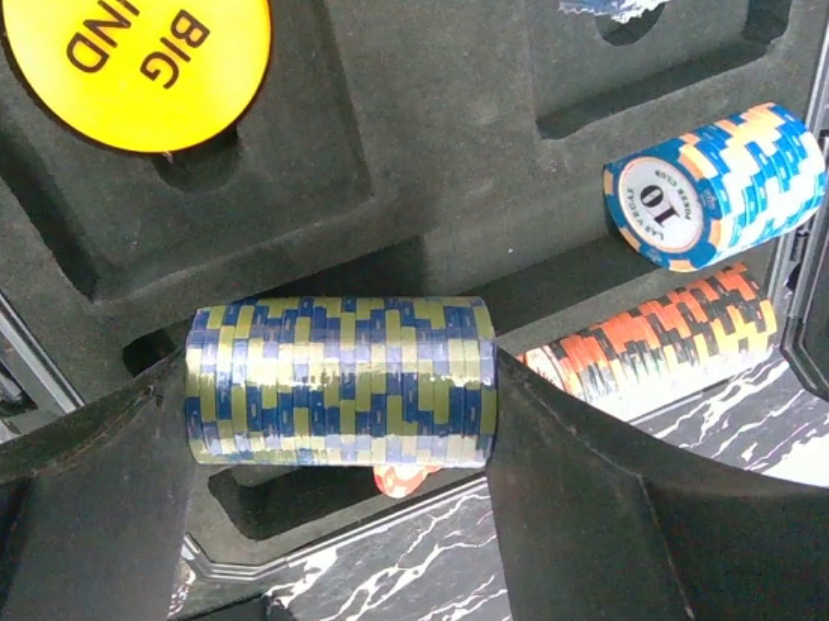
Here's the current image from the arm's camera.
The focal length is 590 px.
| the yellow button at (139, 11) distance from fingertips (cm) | 9 |
